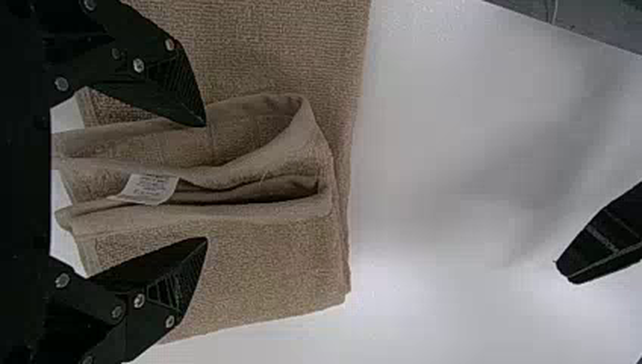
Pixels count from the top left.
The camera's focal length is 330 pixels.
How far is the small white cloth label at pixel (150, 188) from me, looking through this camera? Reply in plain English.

From the viewpoint of this photo, the small white cloth label at pixel (150, 188) is 8.3 in away.

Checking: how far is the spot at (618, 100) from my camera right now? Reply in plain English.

From the lens, the spot at (618, 100) is about 12.1 in away.

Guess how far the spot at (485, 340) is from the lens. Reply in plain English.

From the lens, the spot at (485, 340) is about 15.5 in away.

